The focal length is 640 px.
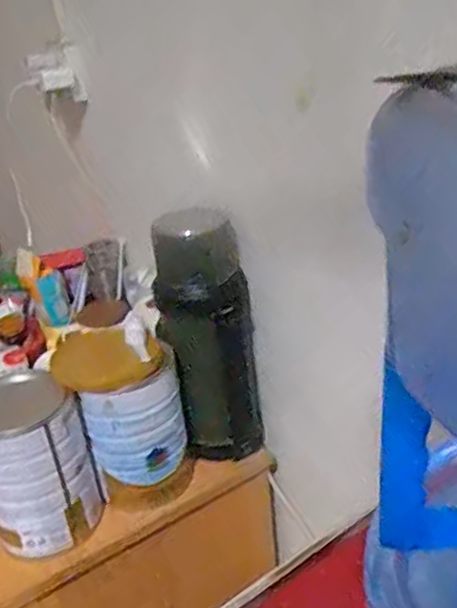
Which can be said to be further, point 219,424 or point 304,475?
point 304,475

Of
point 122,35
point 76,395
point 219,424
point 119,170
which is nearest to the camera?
point 76,395

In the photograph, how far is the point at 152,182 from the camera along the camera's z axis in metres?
1.586

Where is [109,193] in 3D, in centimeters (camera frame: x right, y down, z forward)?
(-28.4, -26.5, 154.3)

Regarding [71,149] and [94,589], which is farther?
[71,149]

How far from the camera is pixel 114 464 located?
0.771 m

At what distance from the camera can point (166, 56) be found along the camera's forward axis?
1.220 meters

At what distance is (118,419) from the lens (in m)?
0.752

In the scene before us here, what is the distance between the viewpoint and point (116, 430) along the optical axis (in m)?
0.757

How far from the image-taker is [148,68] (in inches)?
48.30

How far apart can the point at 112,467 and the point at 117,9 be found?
73.7 cm

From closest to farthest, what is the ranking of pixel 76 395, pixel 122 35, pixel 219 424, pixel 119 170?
pixel 76 395 → pixel 219 424 → pixel 122 35 → pixel 119 170

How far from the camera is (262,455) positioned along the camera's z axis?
2.870 ft

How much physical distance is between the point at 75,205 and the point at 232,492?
37.60 inches

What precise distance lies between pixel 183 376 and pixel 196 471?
137 millimetres

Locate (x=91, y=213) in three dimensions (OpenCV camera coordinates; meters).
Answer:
(-0.340, -0.225, 1.600)

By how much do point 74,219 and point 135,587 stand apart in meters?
1.021

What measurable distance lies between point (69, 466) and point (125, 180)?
1.006 meters

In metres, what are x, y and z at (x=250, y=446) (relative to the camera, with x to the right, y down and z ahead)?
(0.029, 0.192, 0.857)

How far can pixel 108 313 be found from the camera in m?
1.094

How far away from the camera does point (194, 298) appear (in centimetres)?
79.8

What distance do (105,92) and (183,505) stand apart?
82.1 cm

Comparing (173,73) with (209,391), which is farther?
(173,73)
